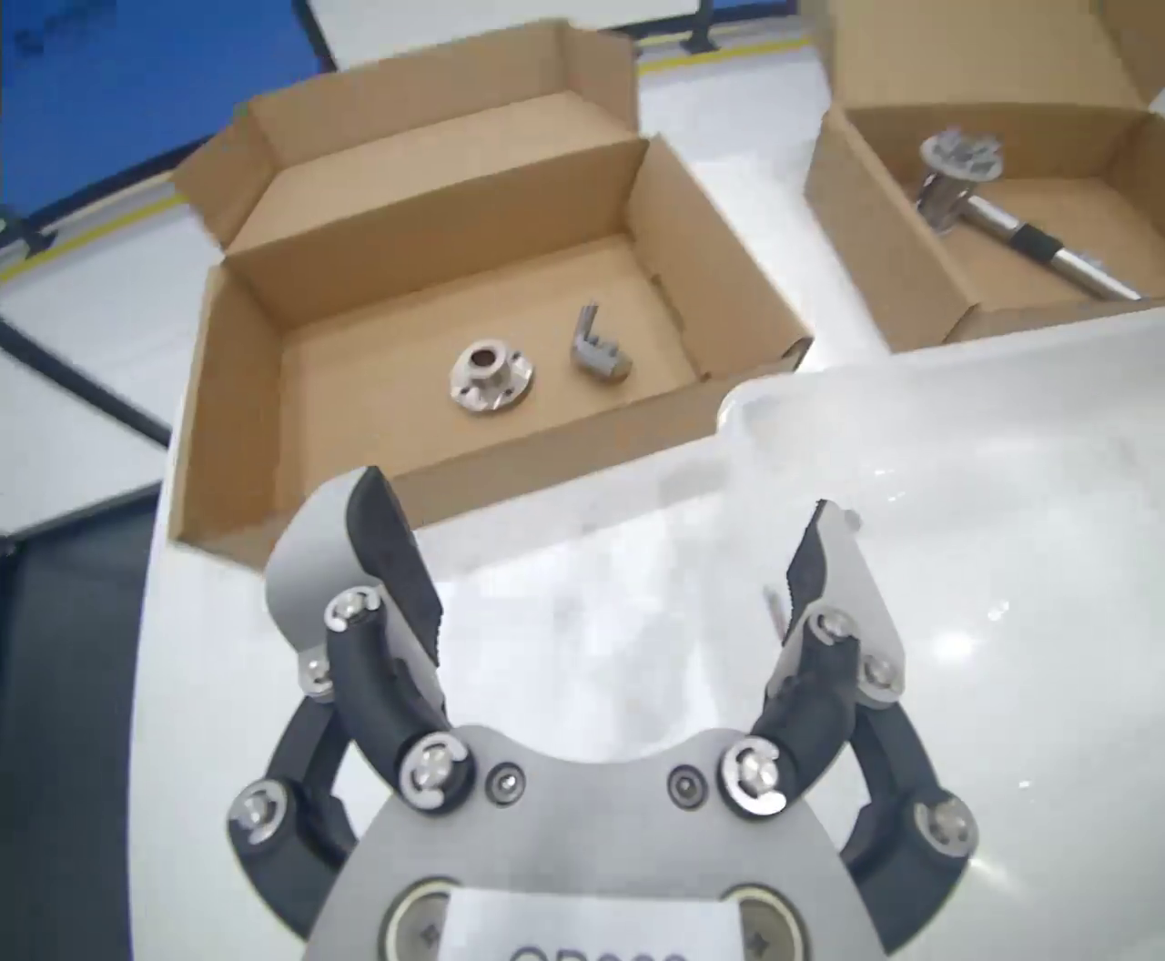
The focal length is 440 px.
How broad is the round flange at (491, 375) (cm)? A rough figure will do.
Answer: 5 centimetres.
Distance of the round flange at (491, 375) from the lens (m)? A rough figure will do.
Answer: 0.27 metres.
